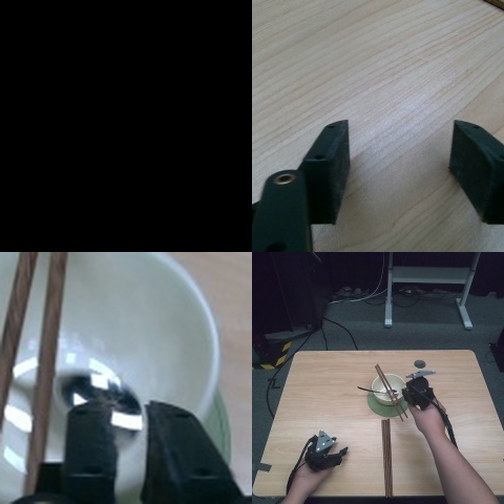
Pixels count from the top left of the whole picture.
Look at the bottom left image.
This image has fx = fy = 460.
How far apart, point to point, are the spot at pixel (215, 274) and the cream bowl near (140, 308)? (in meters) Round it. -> 0.10 m
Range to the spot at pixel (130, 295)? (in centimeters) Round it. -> 21 cm
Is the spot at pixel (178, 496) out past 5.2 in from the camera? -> no
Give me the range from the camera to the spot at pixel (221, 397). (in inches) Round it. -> 9 in
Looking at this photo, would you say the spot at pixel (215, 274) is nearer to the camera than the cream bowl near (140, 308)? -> no
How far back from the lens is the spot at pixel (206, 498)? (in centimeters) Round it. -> 8 cm
